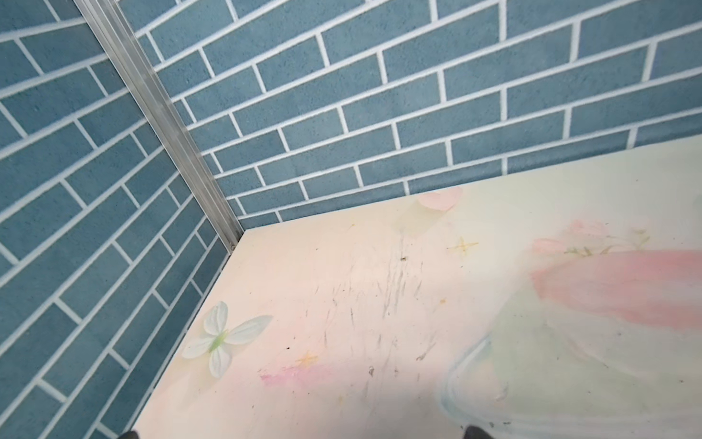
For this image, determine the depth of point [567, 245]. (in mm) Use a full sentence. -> Point [567, 245] sits 331 millimeters from the camera.
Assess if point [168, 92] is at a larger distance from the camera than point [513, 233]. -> yes
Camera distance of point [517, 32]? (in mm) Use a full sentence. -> Point [517, 32] appears at a camera distance of 396 millimeters.
